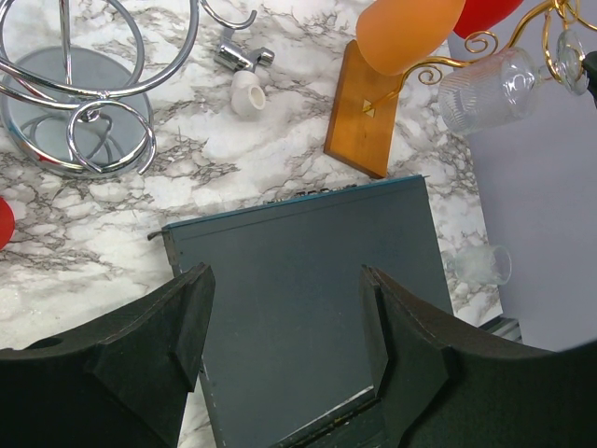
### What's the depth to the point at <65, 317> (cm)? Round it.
38 centimeters

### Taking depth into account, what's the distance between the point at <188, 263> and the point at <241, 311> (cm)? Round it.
9 centimeters

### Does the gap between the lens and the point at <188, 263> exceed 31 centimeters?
Yes

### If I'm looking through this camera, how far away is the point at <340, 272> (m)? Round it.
0.53 meters

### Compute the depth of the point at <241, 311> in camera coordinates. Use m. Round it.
0.44 meters

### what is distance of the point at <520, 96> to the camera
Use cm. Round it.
34 centimeters

